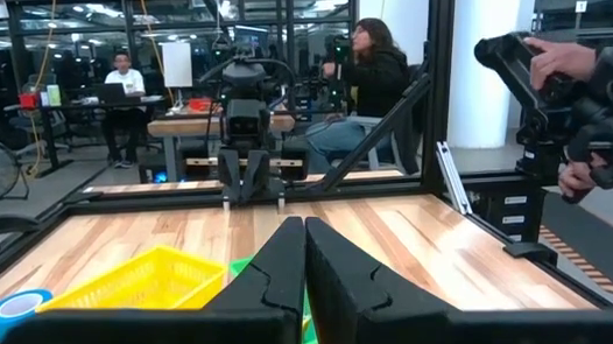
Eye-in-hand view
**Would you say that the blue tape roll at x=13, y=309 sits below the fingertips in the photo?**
yes

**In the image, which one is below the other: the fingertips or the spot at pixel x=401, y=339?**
the spot at pixel x=401, y=339

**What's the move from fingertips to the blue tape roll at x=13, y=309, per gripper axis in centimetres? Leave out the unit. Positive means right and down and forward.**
-28.7, 22.5, 22.7

